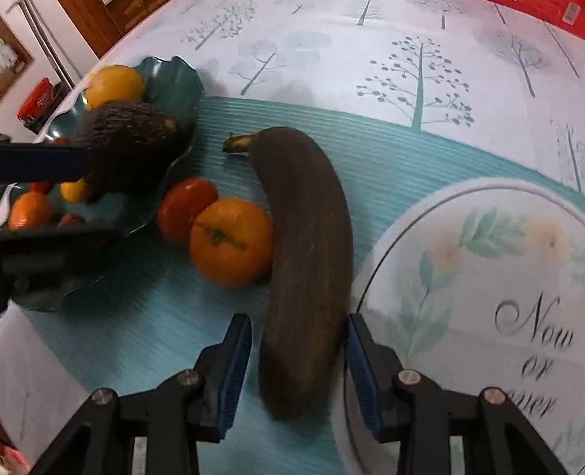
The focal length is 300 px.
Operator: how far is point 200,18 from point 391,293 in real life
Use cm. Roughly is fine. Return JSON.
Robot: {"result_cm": 39}
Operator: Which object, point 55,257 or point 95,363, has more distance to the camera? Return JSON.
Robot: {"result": "point 95,363"}
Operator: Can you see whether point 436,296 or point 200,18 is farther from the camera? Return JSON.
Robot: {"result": "point 200,18"}
